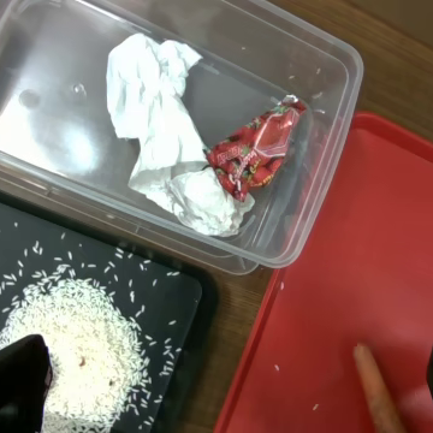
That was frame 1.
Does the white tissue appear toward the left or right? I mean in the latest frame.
Left

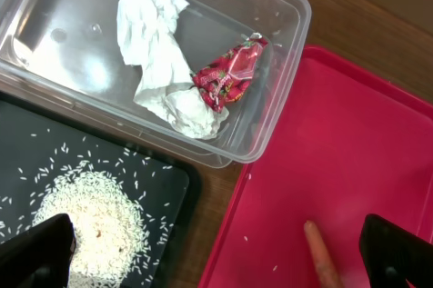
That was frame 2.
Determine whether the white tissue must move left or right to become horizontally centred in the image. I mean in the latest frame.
Right

